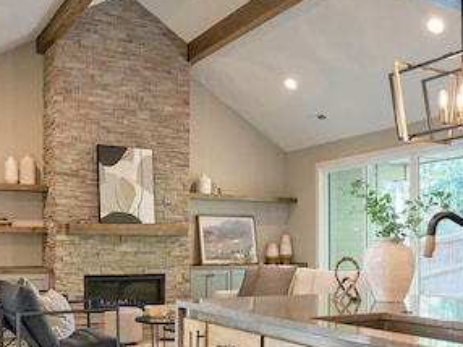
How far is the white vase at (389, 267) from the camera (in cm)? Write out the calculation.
Edge pixels: (389, 237), (389, 304)
Real span ~ 27.0 cm
Apparent span = 304 - 237 = 67 px
Focal length ~ 610 px
Depth = focal length * real span / apparent span = 610 * 27.0 / 67 = 245.8 cm
